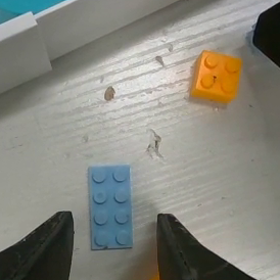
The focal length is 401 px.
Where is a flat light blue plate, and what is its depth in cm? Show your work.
Pixel: (110, 206)
Edges: (108, 165), (112, 250)
Size in the image = √((112 − 108)² + (250 − 165)²) = 85 px
Physical size ≈ 3.3 cm
Distance from the camera = focal length × physical size ÷ size in the image = 401 × 3.3 ÷ 85 = 15.6 cm
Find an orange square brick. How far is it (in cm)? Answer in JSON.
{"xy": [217, 78], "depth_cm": 15.2}
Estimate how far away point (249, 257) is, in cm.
16.0
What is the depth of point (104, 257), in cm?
15.5
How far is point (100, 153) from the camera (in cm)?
15.6
